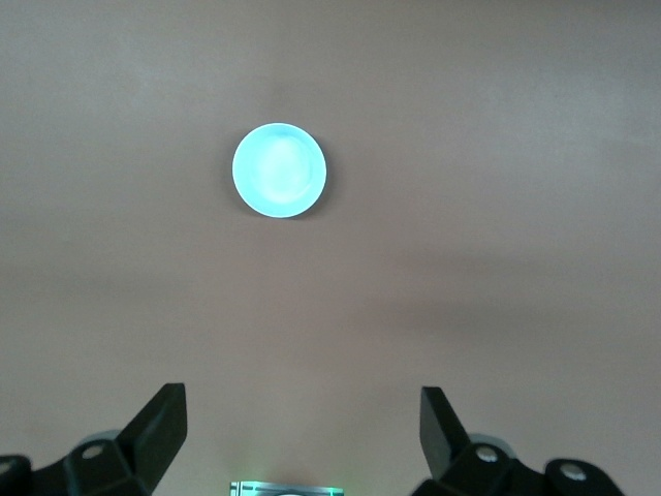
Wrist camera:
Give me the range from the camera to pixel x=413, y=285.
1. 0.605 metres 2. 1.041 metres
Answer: 1. 0.605 metres
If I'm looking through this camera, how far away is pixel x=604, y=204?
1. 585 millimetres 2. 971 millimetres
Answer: 1. 585 millimetres
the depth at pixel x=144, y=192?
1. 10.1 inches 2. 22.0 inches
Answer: 2. 22.0 inches
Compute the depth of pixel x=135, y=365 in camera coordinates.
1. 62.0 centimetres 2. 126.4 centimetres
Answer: 1. 62.0 centimetres
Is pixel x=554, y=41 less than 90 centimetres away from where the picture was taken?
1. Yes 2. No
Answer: 1. Yes
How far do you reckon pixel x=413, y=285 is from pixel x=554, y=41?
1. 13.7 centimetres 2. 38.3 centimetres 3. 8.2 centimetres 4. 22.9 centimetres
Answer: 2. 38.3 centimetres
